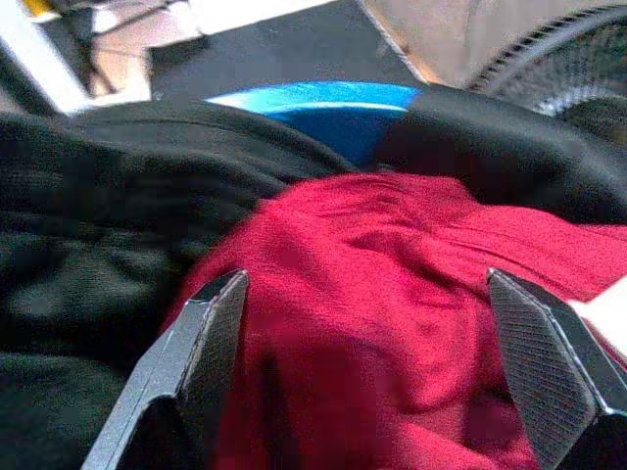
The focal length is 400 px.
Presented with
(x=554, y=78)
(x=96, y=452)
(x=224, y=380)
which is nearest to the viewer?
(x=96, y=452)

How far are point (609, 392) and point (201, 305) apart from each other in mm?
78

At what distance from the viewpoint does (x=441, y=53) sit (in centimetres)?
96.2

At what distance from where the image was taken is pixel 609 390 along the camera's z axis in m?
0.068

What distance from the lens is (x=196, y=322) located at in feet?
0.269

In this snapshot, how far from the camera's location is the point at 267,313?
0.104m

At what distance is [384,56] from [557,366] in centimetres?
104.6

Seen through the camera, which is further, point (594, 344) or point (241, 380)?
point (241, 380)

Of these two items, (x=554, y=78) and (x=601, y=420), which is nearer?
(x=601, y=420)

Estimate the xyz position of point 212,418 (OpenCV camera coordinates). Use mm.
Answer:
(-22, 38, 82)

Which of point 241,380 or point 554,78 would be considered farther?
point 554,78

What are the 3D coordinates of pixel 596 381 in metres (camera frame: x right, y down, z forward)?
(0.048, 0.025, 0.069)

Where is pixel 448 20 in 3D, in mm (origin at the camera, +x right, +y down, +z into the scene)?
(310, -510, 945)

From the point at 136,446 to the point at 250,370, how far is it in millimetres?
44

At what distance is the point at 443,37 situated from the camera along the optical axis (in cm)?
96.0

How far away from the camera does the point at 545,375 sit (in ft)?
0.268

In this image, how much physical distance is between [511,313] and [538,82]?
0.353m

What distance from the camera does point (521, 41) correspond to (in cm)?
36.0

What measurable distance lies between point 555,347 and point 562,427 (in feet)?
0.047

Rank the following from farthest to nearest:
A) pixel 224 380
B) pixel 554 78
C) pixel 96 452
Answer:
pixel 554 78 > pixel 224 380 > pixel 96 452

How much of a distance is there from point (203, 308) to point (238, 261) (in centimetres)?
2.9

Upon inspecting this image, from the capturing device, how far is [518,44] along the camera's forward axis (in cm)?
36.4

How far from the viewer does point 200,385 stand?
0.252 feet
